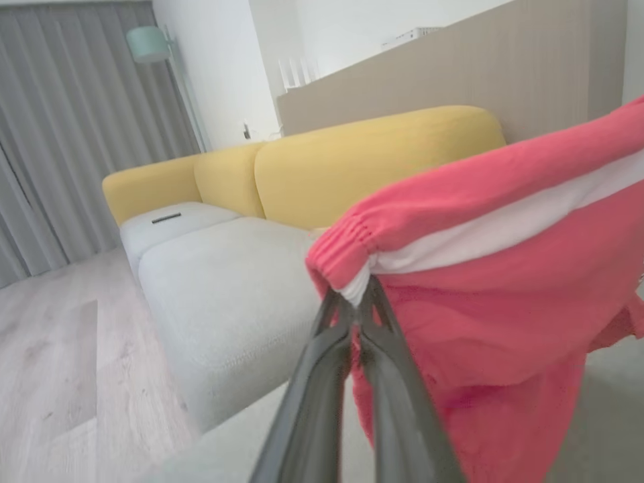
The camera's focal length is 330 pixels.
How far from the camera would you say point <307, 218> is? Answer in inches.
51.4

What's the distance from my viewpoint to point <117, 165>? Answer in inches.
125.2

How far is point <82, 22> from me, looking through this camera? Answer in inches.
114.4

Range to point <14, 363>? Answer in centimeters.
148.2

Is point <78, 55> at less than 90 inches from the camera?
no

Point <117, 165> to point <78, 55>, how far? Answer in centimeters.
93.1

